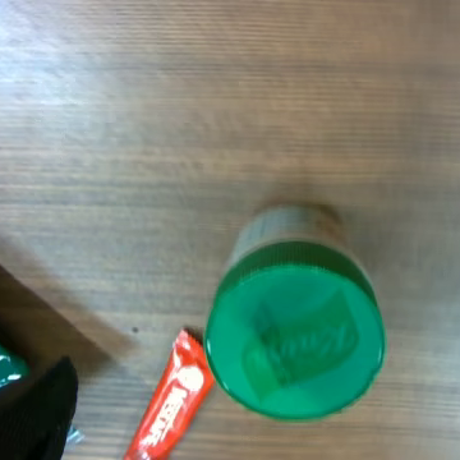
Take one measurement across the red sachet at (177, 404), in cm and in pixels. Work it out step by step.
Physical size ≈ 2.7 cm
Edges: (153, 394), (194, 412)
Apparent size = √((194 − 153)² + (412 − 394)²) = 45 px
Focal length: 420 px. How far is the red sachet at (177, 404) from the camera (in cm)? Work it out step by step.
Depth = focal length × physical size / apparent size = 420 × 2.7 / 45 = 25.2 cm
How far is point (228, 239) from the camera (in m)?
0.227
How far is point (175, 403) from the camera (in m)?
0.249
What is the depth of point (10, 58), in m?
0.202
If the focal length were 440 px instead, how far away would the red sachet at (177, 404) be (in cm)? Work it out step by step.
Depth = focal length × physical size / apparent size = 440 × 2.7 / 45 = 26.4 cm
